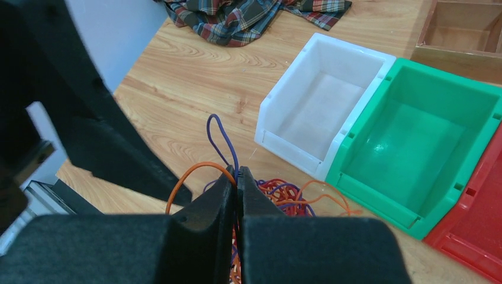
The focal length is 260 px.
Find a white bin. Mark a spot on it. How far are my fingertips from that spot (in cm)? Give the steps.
Where the fingertips would meet: at (238, 174), depth ≈ 14.9 cm
White bin: at (312, 106), depth ≈ 41.6 cm
Ahead = object depth - fingertip depth = 41.6 - 14.9 = 26.7 cm
Right of the fingertips ≈ 11.1 cm
Down from the fingertips ≈ -7.6 cm
Total distance = √(ahead² + right² + down²) = √(26.7² + 11.1² + (-7.6)²) = 29.9 cm
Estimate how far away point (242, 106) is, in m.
0.46
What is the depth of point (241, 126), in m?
0.45
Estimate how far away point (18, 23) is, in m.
0.09
